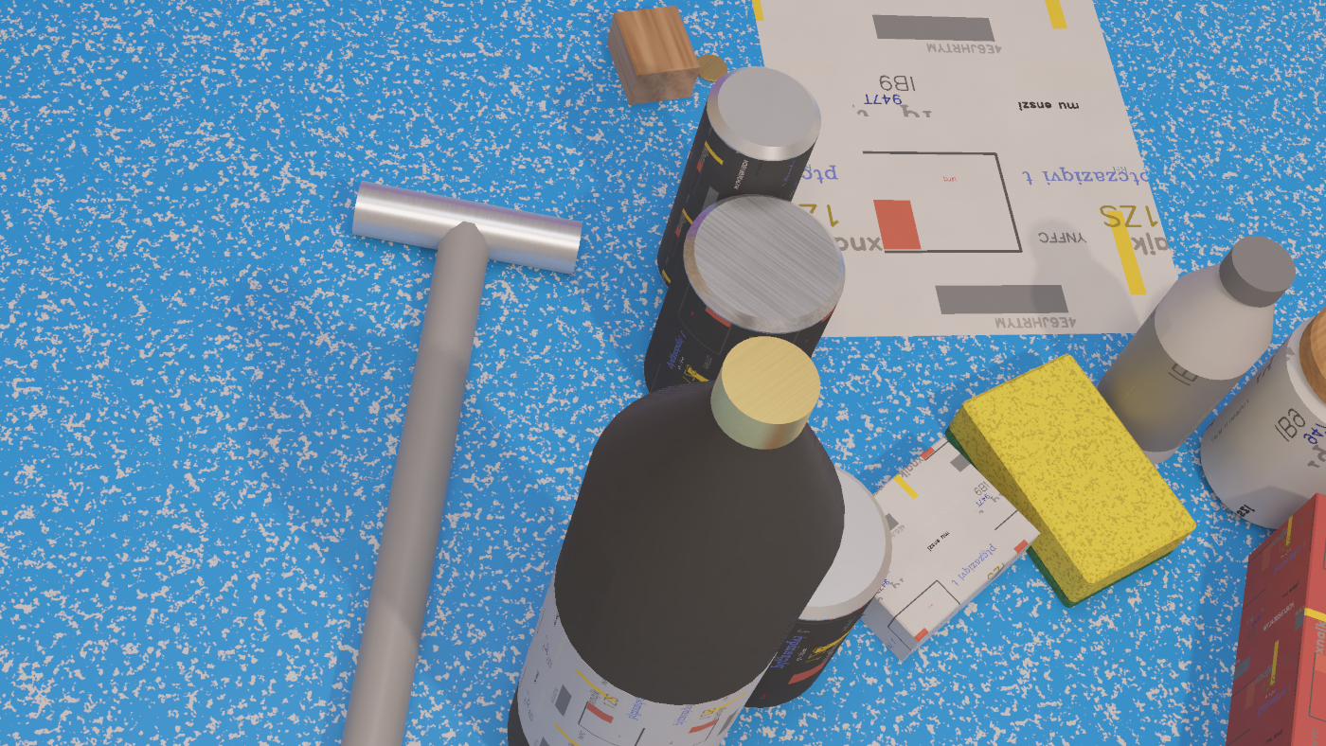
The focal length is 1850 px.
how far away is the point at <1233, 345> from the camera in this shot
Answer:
0.840 m
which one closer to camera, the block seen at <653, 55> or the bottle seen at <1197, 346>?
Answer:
The bottle
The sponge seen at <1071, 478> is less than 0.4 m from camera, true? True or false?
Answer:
False
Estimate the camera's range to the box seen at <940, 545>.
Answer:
0.857 m
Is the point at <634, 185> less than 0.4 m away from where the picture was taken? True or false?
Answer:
False
